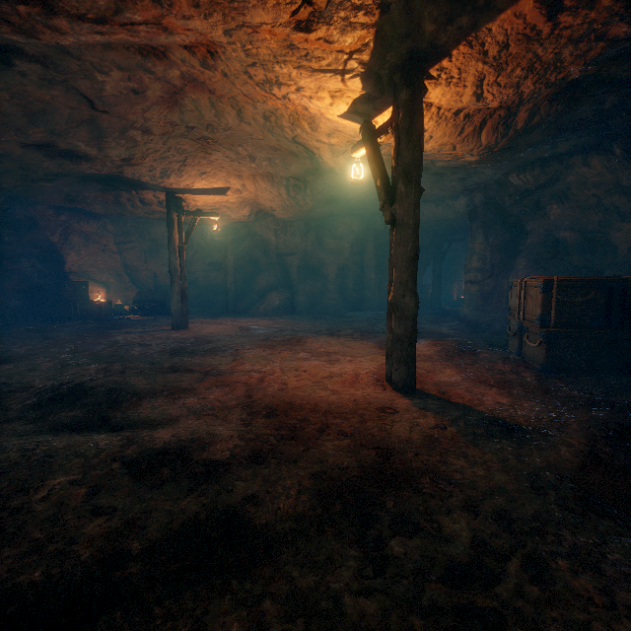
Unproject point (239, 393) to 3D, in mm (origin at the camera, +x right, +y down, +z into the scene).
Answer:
(-1142, 1171, 4715)

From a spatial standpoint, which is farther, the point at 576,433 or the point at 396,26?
the point at 396,26

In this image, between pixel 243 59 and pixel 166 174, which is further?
pixel 166 174

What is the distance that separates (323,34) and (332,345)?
585 cm

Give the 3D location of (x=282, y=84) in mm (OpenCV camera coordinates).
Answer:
(-564, -3947, 5387)

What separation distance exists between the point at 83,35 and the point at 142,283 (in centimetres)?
1715

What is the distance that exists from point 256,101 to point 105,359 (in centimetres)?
638

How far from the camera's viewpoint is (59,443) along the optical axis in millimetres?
3119

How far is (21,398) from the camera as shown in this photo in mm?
4543

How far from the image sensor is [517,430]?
3.46m

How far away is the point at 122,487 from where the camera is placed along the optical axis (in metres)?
2.51

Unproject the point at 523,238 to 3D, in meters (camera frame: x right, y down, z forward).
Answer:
(7.64, -2.85, 11.62)

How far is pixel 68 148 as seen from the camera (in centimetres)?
743

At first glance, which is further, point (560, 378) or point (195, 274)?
point (195, 274)

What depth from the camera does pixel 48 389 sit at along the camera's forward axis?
190 inches

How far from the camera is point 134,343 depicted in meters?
8.55

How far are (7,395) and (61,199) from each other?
373 inches

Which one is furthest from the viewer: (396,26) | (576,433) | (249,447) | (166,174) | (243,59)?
(166,174)

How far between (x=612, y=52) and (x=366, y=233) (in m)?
13.2

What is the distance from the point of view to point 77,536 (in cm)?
201

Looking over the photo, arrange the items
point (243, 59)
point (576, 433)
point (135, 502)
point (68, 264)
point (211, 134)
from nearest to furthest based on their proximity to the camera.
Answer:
point (135, 502), point (576, 433), point (243, 59), point (211, 134), point (68, 264)

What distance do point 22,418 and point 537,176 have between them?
1276cm

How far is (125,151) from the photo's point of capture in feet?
26.1
